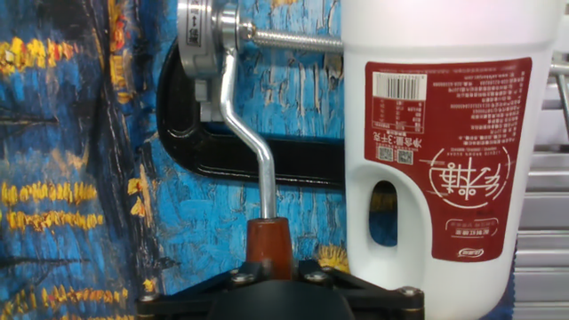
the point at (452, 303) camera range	11.7 in
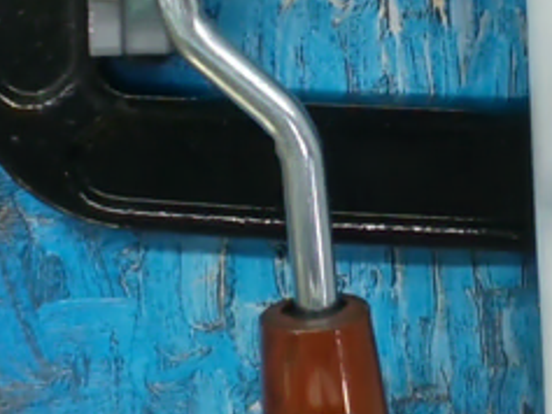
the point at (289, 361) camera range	10.5 in
